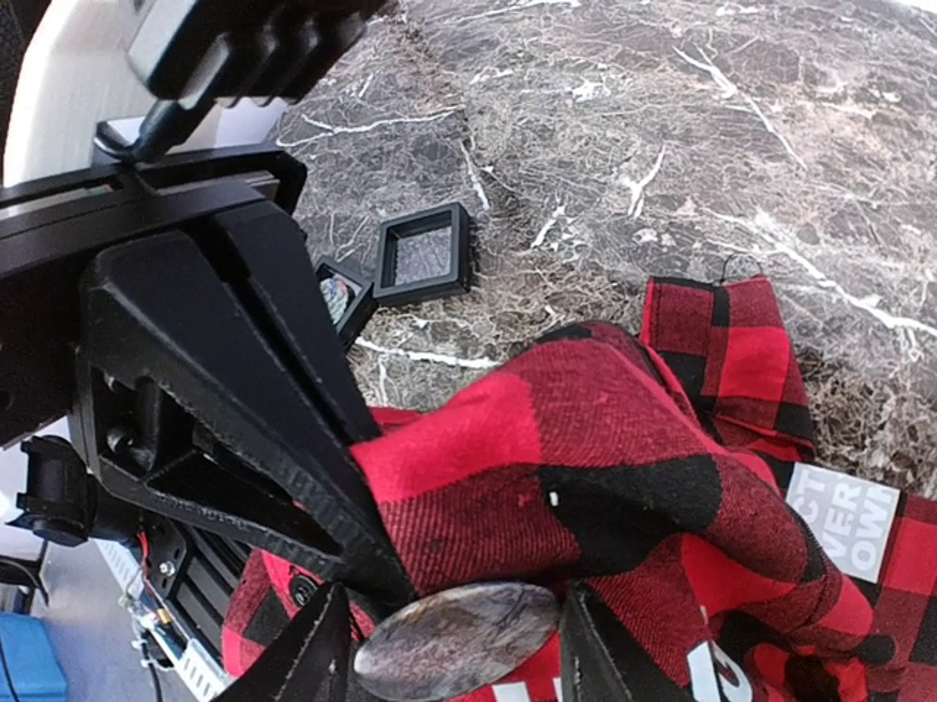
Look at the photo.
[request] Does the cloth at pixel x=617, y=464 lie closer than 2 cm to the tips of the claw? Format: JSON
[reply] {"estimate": false}
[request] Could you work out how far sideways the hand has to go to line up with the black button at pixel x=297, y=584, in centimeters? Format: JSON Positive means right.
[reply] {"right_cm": -4}
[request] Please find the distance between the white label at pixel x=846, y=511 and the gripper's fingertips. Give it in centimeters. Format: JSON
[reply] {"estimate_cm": 23}
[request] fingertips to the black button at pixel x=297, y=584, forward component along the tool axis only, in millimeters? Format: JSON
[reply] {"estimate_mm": 14}
